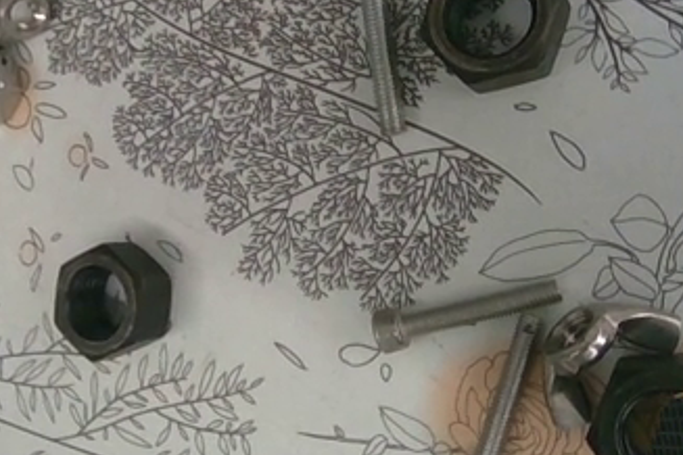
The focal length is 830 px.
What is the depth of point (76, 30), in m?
0.208
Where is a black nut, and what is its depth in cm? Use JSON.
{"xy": [113, 295], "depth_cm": 19.4}
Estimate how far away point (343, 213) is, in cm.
17.1
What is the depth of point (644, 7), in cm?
14.8
